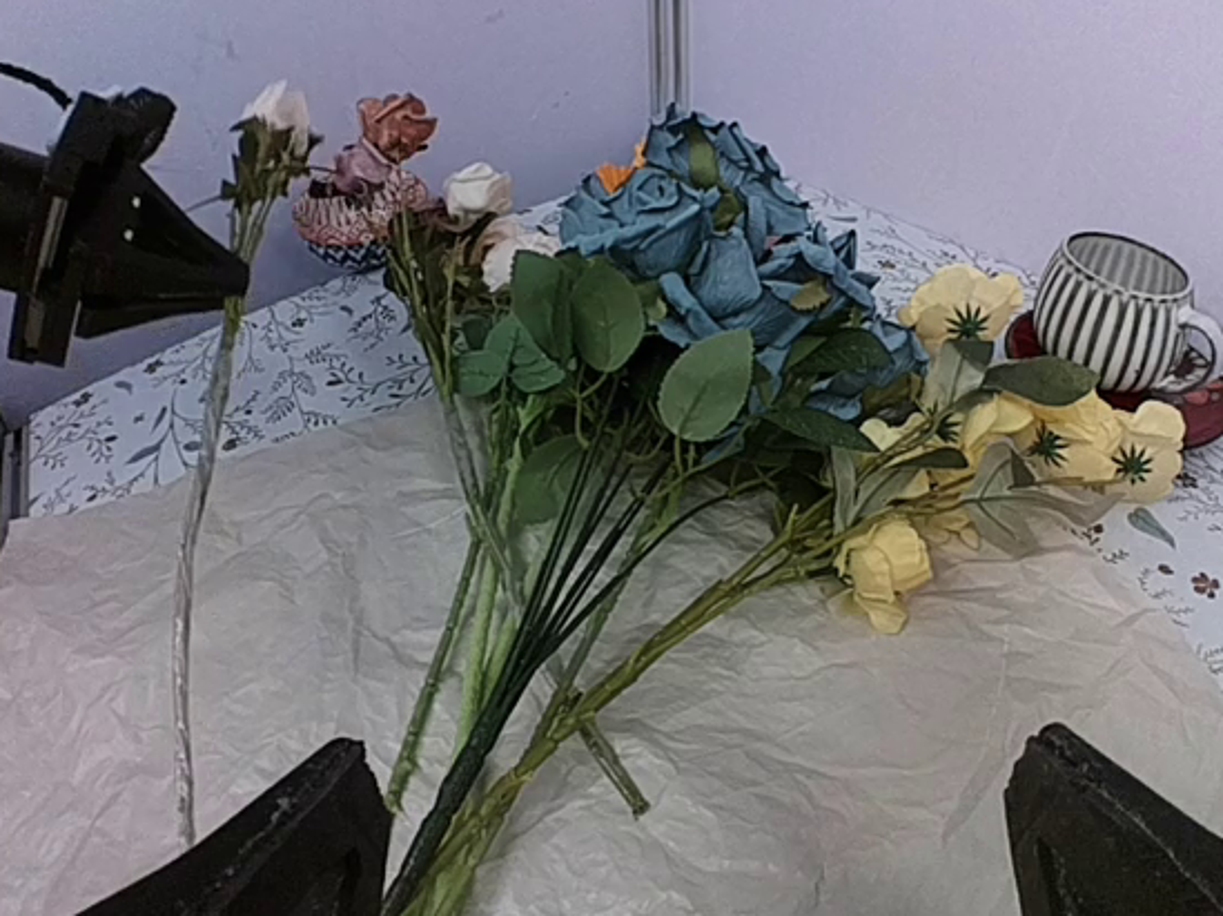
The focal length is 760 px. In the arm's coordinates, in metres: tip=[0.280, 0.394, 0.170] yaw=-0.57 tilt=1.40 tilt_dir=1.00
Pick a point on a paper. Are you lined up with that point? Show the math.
Paper: at (820, 763)
Where the gripper would land, going straight down: below the image
Offset right in the image ≈ 0.042 m
Offset up in the image ≈ 0.083 m
Image right, in the arm's axes = (cos(yaw), sin(yaw)) = (cos(-0.57), sin(-0.57)) = (0.842, -0.540)
Image up, in the arm's axes = (-sin(yaw), cos(yaw)) = (0.540, 0.842)
Move = offset right × image right + offset up × image up = 0.042 × (0.842, -0.540) + 0.083 × (0.540, 0.842) = (0.080, 0.047) m
New position = tip + move = (0.280, 0.394) + (0.080, 0.047) = (0.360, 0.441) m
Length of the move = √(0.080² + 0.047²) = 0.093 m
Lined up (within 0.02 m)? 0.093 ≥ 0.02, so no
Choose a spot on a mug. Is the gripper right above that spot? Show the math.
Mug: at (1117, 313)
Where the gripper would land, going straight down: below the image
Offset right in the image ≈ 0.239 m
Offset up in the image ≈ 0.287 m
Image right, in the arm's axes = (cos(yaw), sin(yaw)) = (cos(-0.57), sin(-0.57)) = (0.842, -0.540)
Image up, in the arm's axes = (-sin(yaw), cos(yaw)) = (0.540, 0.842)
Move = offset right × image right + offset up × image up = 0.239 × (0.842, -0.540) + 0.287 × (0.540, 0.842) = (0.356, 0.113) m
New position = tip + move = (0.280, 0.394) + (0.356, 0.113) = (0.636, 0.507) m
Length of the move = √(0.356² + 0.113²) = 0.374 m
Lined up (within 0.02 m)? 0.374 ≥ 0.02, so no
